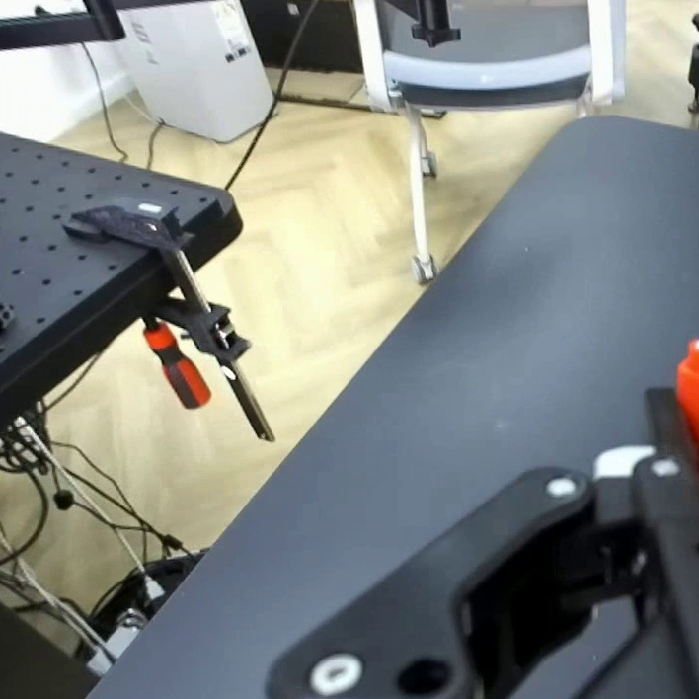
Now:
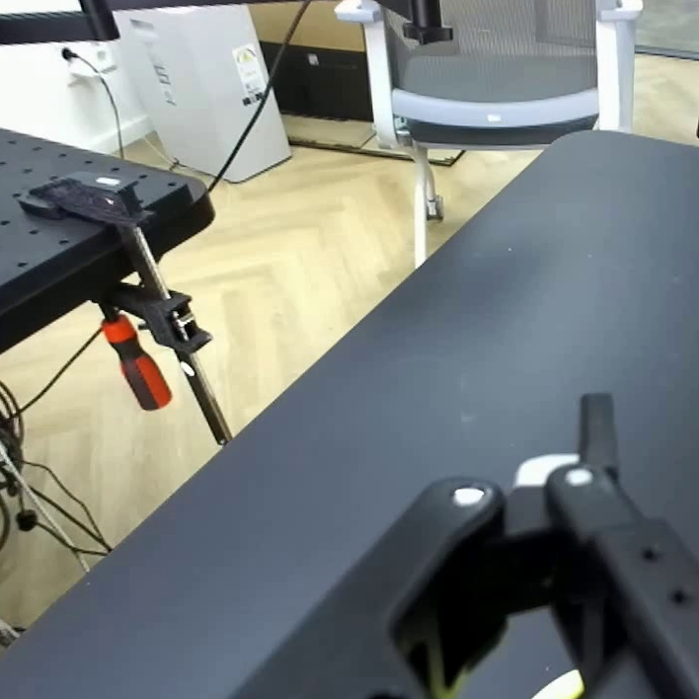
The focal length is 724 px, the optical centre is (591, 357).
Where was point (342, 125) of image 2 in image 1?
[327, 78]
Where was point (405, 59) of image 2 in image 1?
[394, 20]
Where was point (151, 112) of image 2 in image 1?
[131, 69]
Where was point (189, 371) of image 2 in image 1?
[230, 375]
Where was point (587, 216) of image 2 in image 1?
[597, 211]
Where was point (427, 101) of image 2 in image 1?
[418, 63]
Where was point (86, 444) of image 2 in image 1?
[106, 418]
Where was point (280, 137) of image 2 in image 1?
[265, 92]
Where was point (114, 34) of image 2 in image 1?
[119, 33]
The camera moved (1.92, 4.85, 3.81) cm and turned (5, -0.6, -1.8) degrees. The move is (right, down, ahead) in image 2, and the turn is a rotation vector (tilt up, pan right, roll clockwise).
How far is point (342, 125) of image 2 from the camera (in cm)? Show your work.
In image 1: (327, 78)
Lens distortion: small
With the camera's turn undone = (327, 78) rotated by (-5, 0.6, 1.8) degrees = (351, 142)
Parallax in y = 142 - 125 = 17 px
Pixels from centre = 142 - 357 = -215 px
Depth = (focal length * move down - pixels from centre * move ahead) / parallax = (724 * 4.85 - (-215) * 3.81) / 17 = (3511.4 - (-819.15)) / 17 = 4330.55 / 17 = 254.7 cm
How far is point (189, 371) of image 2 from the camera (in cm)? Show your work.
In image 1: (230, 375)
Lens distortion: small
With the camera's turn undone = (230, 375) rotated by (-5, 0.6, 1.8) degrees = (236, 427)
Parallax in y = 427 - 371 = 56 px
Pixels from centre = 427 - 357 = 70 px
Depth = (focal length * move down - pixels from centre * move ahead) / parallax = (724 * 4.85 - 70 * 3.81) / 56 = (3511.4 - 266.7) / 56 = 3244.7 / 56 = 57.9 cm
